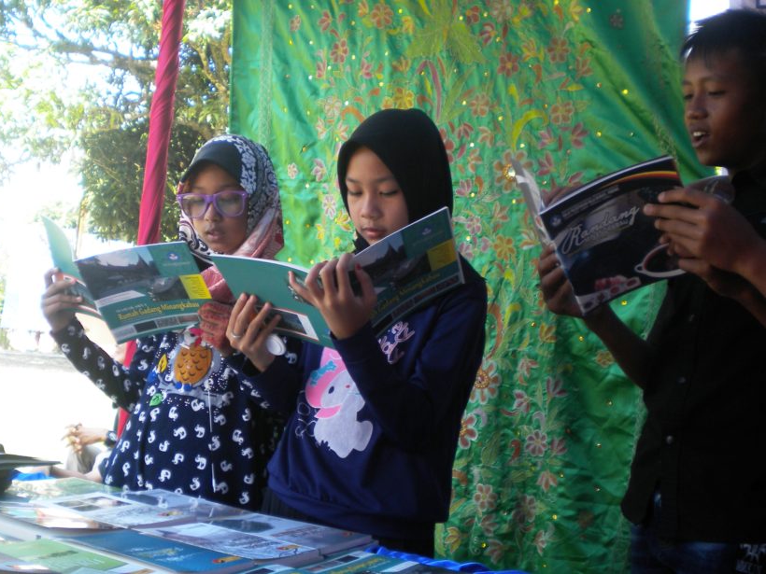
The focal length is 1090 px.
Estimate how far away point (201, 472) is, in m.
1.695
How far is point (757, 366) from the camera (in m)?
1.392
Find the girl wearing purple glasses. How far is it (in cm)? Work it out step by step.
Position in the image: (191, 359)
Endpoints: (168, 488), (229, 135)
Span in the image = √((229 − 168)² + (488 − 135)²) = 358 px
Real span ≈ 58.0 cm
Depth = focal length × real span ÷ span in the image = 1090 × 58.0 ÷ 358 = 176.6 cm
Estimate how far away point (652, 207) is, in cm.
136.0
